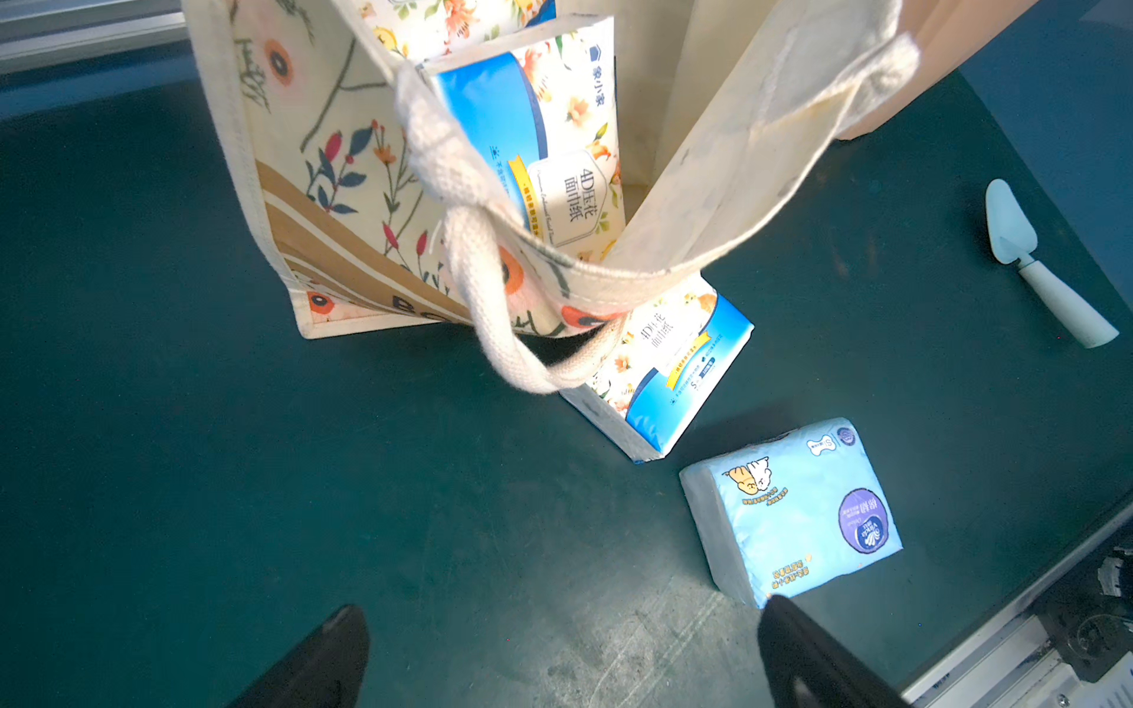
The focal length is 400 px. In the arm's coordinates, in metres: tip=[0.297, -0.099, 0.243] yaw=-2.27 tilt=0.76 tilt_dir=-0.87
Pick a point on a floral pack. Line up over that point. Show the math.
Floral pack: pixel (667, 369)
Going straight down, the gripper lands at: (515, 525)
Gap right in the picture ≈ 0.102 m
Gap up in the picture ≈ 0.102 m
Picture right, in the arm's axes = (cos(yaw), sin(yaw)) = (cos(-2.27), sin(-2.27)) = (-0.644, -0.765)
Picture up, in the arm's axes = (-sin(yaw), cos(yaw)) = (0.765, -0.644)
Move = gap right × picture right + gap up × picture up = 0.102 × (-0.644, -0.765) + 0.102 × (0.765, -0.644) = (0.012, -0.144) m
Target = tip + move = (0.297, -0.099) + (0.012, -0.144) = (0.309, -0.243) m
Distance to move = √(0.012² + (-0.144)²) = 0.144 m
Lined up to begin with (within 0.02 m)? 0.144 ≥ 0.02, so no
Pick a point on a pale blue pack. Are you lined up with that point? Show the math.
Pale blue pack: pixel (797, 508)
Going straight down, the gripper lands at: (515, 525)
Gap right in the picture ≈ 0.202 m
Gap up in the picture ≈ 0.012 m
Picture right, in the arm's axes = (cos(yaw), sin(yaw)) = (cos(-2.27), sin(-2.27)) = (-0.644, -0.765)
Picture up, in the arm's axes = (-sin(yaw), cos(yaw)) = (0.765, -0.644)
Move = gap right × picture right + gap up × picture up = 0.202 × (-0.644, -0.765) + 0.012 × (0.765, -0.644) = (-0.121, -0.162) m
Target = tip + move = (0.297, -0.099) + (-0.121, -0.162) = (0.176, -0.261) m
Distance to move = √((-0.121)² + (-0.162)²) = 0.202 m
Lined up (within 0.02 m)? 0.202 ≥ 0.02, so no
